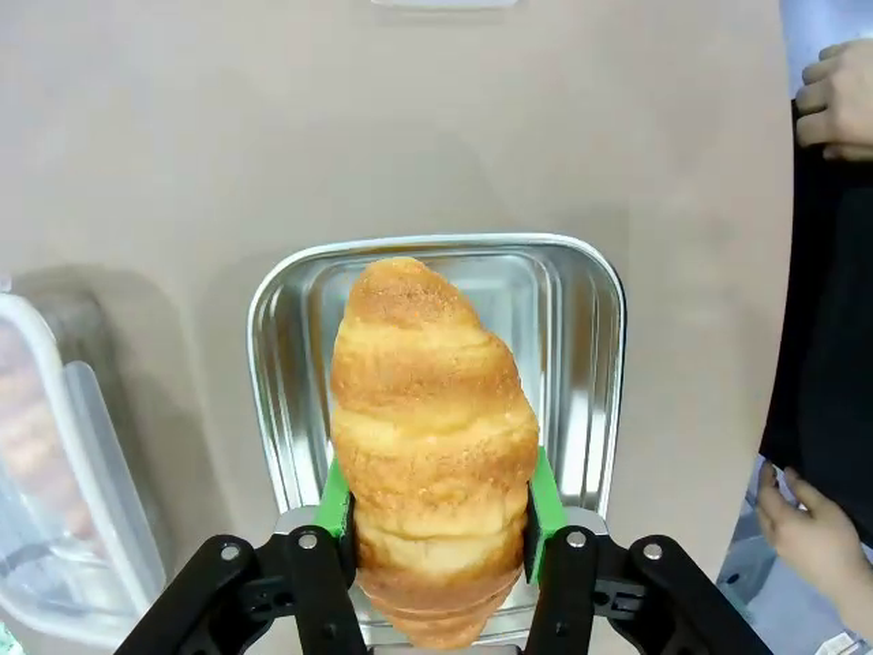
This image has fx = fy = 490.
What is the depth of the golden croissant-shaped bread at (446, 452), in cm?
11.9
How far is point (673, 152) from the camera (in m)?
0.201
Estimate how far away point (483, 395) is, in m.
0.111
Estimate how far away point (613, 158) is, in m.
0.201
